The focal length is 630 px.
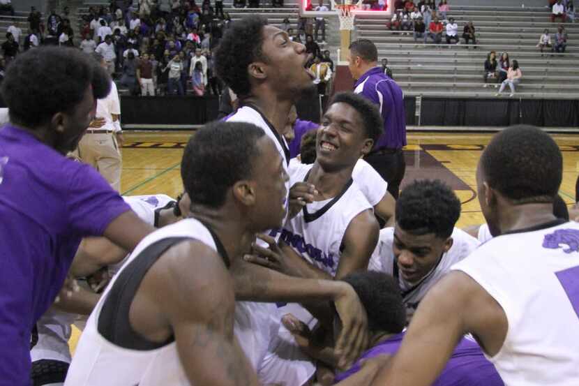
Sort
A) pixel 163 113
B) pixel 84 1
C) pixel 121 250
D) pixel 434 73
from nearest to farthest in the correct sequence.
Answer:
pixel 121 250, pixel 163 113, pixel 434 73, pixel 84 1

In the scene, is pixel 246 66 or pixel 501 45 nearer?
pixel 246 66

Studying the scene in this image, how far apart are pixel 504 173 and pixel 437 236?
2.71 ft

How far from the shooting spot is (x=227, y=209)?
1632 millimetres

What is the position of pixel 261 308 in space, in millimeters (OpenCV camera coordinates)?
(-88, 369, 2021)

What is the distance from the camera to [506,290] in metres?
1.55

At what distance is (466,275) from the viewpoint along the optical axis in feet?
5.22

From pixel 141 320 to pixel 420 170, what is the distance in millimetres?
9956

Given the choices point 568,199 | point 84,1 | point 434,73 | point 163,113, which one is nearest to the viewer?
point 568,199

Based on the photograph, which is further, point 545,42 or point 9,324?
point 545,42

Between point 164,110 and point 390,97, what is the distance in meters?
11.6

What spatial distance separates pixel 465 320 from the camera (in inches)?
61.8

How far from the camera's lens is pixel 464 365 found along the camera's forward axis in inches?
73.3

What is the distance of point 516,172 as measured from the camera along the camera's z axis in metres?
1.71

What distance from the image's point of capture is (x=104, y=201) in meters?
1.76

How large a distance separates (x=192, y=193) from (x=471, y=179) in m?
9.54

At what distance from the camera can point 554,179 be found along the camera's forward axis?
1735 millimetres

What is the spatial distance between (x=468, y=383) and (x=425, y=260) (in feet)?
2.53

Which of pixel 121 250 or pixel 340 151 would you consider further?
pixel 340 151

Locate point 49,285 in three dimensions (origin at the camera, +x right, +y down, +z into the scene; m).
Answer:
(-0.71, 0.28, 1.87)

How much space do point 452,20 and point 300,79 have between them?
2028cm

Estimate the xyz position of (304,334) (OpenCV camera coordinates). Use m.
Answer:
(0.05, 0.51, 2.29)

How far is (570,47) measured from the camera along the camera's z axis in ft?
70.1
